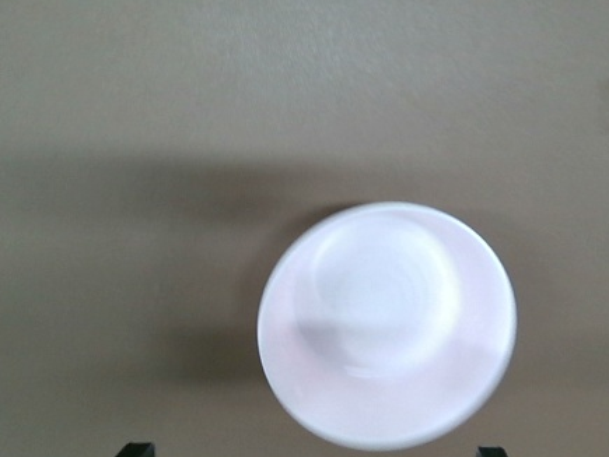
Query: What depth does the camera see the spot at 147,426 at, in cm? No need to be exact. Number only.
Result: 29
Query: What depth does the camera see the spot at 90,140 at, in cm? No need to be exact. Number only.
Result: 26
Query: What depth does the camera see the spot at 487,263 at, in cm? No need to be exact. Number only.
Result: 26
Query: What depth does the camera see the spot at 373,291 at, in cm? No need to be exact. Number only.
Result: 27
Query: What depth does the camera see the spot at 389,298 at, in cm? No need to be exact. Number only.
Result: 27
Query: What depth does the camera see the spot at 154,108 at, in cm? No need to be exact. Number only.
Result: 25
